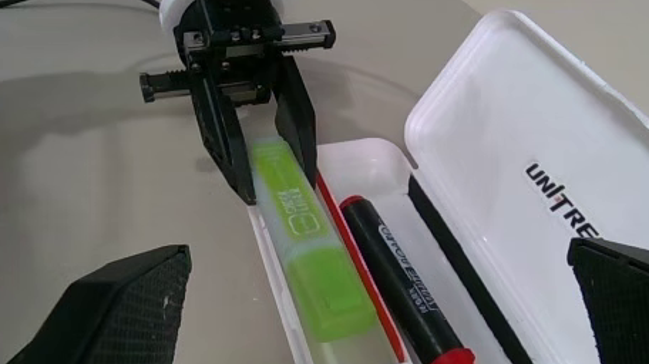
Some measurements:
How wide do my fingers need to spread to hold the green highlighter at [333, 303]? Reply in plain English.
Maybe 1.1 inches.

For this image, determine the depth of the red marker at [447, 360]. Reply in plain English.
That's 8.8 inches.

